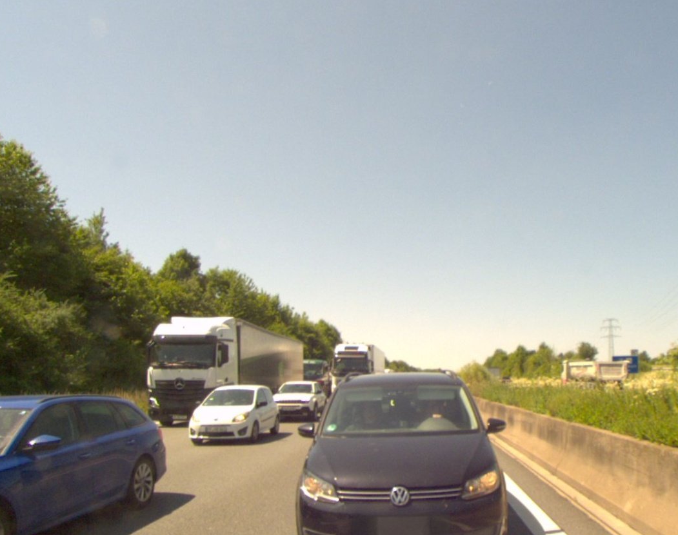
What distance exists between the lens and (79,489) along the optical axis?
234 inches

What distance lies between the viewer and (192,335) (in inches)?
824

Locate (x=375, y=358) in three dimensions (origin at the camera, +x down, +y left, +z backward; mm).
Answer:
(6315, -2650, -40345)

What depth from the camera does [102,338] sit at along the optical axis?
115 feet

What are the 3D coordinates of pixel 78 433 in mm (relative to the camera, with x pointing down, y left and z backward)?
(1800, 2775, -6420)

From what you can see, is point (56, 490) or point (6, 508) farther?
point (56, 490)

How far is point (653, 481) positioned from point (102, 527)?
20.4 ft

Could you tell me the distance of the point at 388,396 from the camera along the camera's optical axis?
5940 millimetres

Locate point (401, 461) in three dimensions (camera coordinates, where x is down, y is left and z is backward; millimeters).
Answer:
(1613, -534, -4694)

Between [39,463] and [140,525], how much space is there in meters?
2.01

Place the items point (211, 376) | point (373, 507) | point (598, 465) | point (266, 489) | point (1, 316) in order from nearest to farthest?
point (373, 507)
point (598, 465)
point (266, 489)
point (211, 376)
point (1, 316)

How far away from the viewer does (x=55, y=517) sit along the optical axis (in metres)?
5.50

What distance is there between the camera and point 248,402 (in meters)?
17.3

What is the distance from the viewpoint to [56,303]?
3087 cm

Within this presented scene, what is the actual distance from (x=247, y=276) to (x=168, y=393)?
58.3 metres

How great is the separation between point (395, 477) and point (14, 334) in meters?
26.8

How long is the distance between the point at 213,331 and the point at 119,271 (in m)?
21.2

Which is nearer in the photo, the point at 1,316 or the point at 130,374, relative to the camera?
the point at 1,316

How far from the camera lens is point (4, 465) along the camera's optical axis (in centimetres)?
521

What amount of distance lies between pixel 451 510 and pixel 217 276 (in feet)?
244

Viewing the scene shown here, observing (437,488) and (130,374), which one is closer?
(437,488)

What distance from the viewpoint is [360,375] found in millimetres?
37368

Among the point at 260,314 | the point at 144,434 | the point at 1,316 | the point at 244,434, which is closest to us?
the point at 144,434
